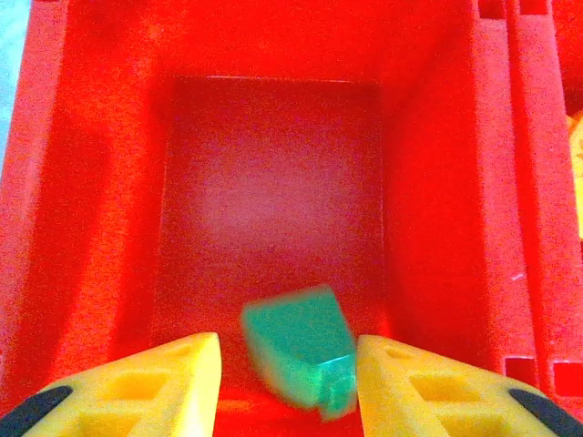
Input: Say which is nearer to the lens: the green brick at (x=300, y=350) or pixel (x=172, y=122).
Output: green brick at (x=300, y=350)
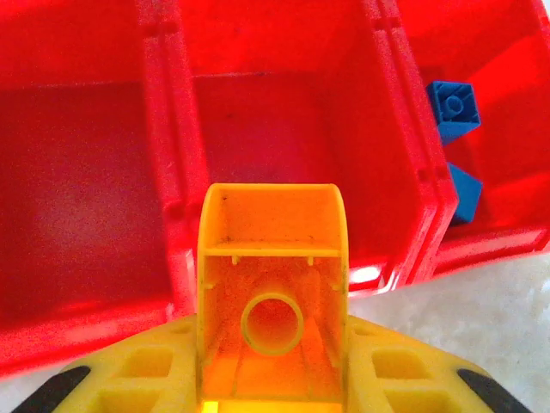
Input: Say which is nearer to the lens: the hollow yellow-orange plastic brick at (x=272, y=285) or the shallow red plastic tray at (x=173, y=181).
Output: hollow yellow-orange plastic brick
